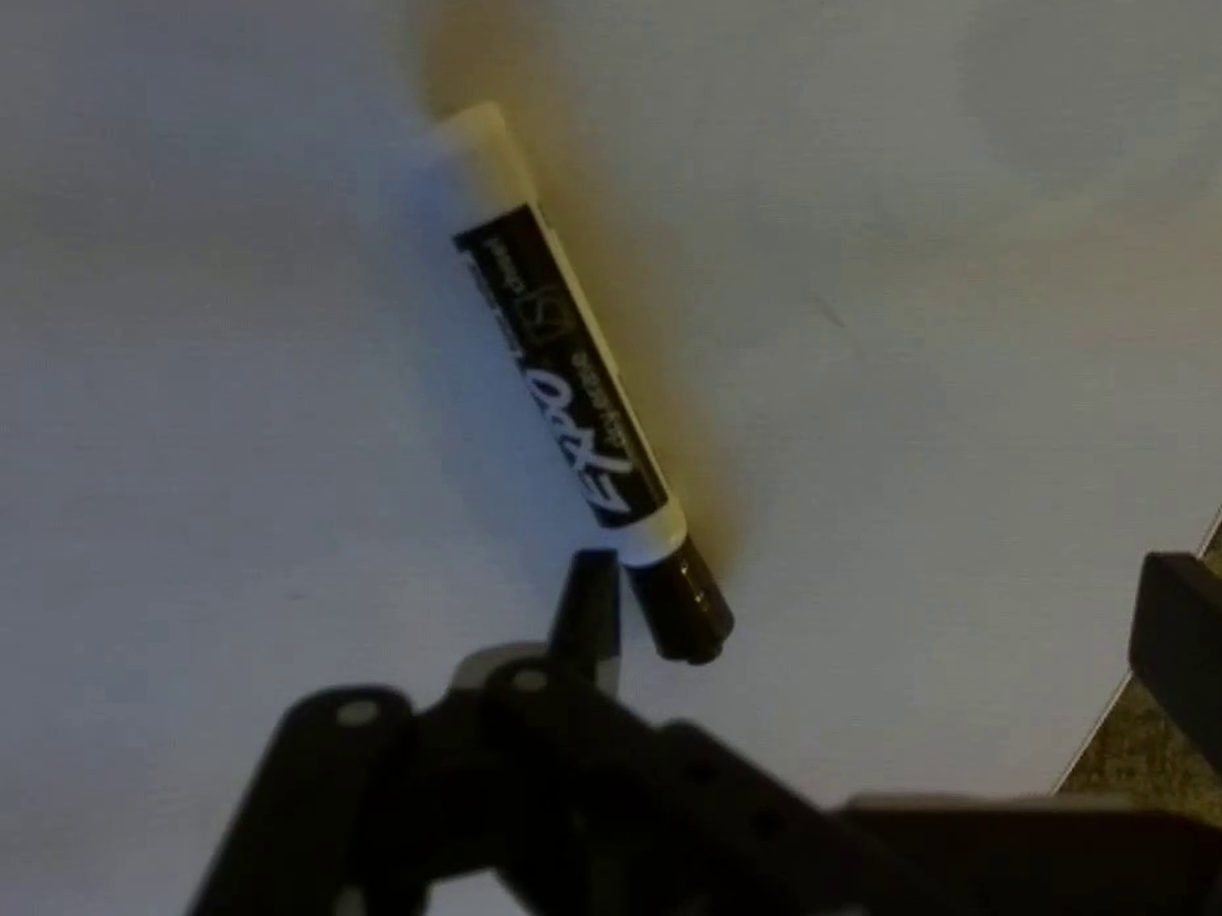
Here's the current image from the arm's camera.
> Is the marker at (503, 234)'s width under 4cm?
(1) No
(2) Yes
2
